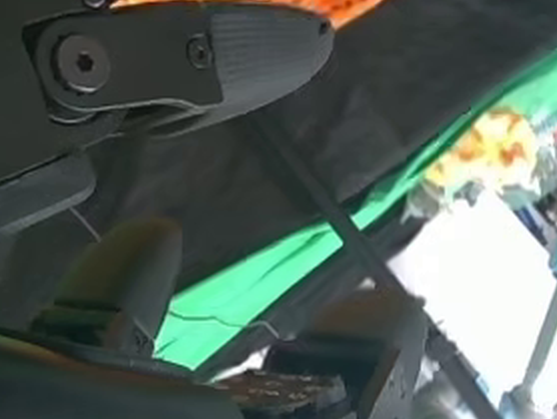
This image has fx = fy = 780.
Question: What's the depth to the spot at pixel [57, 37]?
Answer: 0.088 m.

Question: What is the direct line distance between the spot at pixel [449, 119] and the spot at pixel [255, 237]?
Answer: 0.284 m.

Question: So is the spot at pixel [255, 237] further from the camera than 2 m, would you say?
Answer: No.

